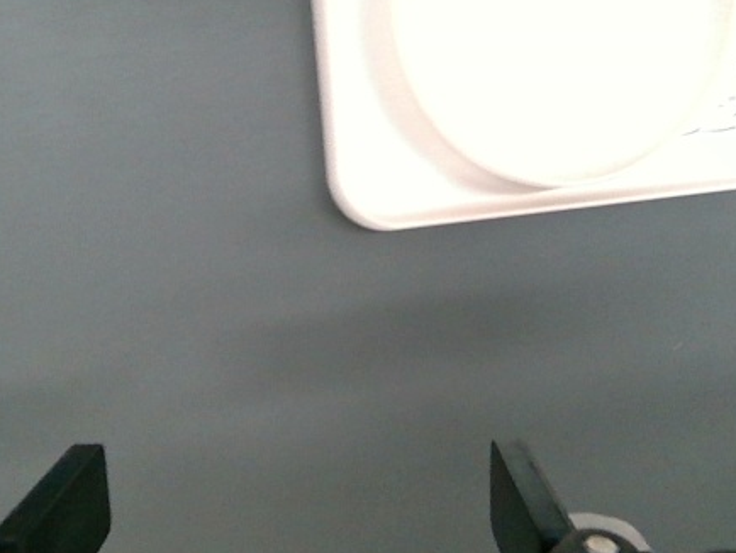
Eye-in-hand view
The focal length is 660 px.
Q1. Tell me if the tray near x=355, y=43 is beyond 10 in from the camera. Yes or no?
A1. yes

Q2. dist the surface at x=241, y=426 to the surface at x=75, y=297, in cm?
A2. Straight line: 12.5 cm.

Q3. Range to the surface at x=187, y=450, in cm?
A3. The surface at x=187, y=450 sits about 40.1 cm away.

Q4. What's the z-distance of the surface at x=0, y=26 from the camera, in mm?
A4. It's about 319 mm away.

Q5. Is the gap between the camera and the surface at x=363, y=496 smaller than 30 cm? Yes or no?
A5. no

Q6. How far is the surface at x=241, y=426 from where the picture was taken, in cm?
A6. It's 40.4 cm away.

